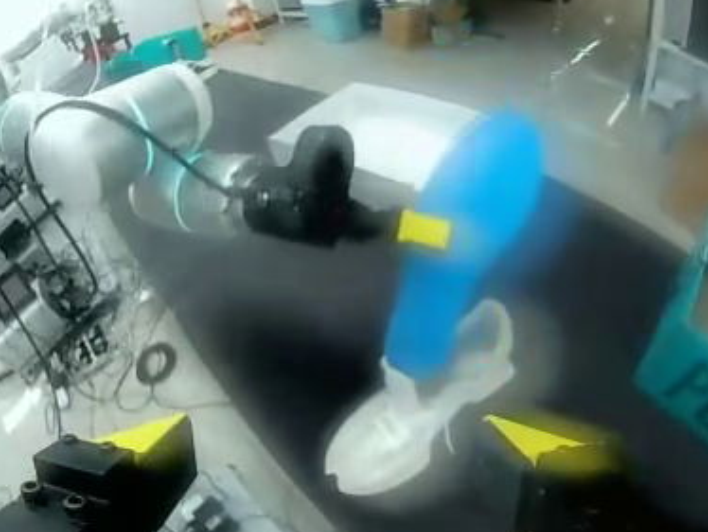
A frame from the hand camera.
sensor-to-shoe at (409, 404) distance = 0.39 metres
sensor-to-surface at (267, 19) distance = 4.42 metres
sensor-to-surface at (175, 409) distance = 1.36 metres
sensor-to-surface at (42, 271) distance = 1.83 metres
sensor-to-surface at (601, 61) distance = 2.67 metres
